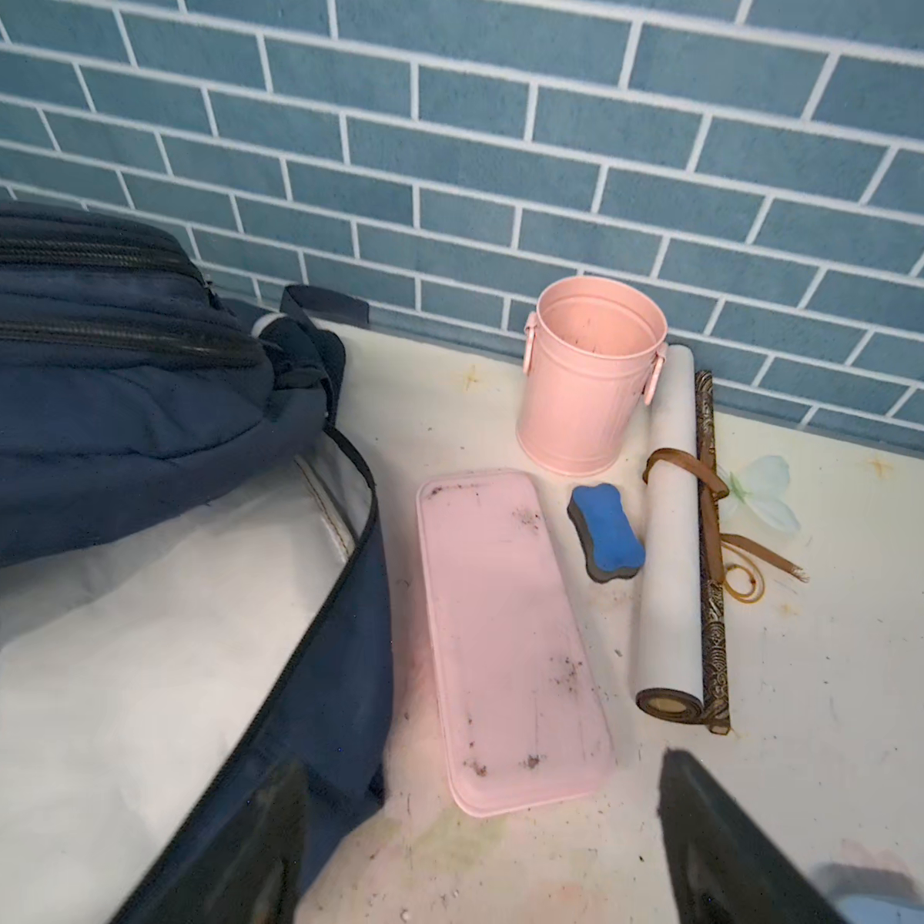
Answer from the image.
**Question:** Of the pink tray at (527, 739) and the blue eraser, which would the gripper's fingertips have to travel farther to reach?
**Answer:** the blue eraser

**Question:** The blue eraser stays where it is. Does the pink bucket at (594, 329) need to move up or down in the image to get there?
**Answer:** down

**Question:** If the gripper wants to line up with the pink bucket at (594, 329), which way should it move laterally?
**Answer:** right

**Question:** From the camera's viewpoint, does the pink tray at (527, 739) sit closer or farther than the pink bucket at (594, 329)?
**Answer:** closer

